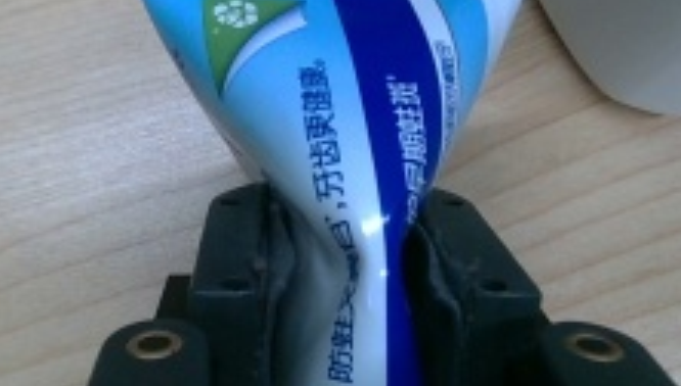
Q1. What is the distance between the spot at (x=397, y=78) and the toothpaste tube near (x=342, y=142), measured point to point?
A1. Looks like 1.1 centimeters.

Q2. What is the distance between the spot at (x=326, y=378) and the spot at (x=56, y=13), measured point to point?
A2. Looks like 11.1 centimeters.

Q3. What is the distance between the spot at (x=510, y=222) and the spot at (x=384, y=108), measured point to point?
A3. Looks like 6.4 centimeters.

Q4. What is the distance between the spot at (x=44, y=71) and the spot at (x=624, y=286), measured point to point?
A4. Looks like 13.0 centimeters.

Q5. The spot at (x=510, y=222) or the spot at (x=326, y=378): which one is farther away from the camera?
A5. I think the spot at (x=510, y=222).

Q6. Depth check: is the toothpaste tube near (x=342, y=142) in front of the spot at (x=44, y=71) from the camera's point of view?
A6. Yes.

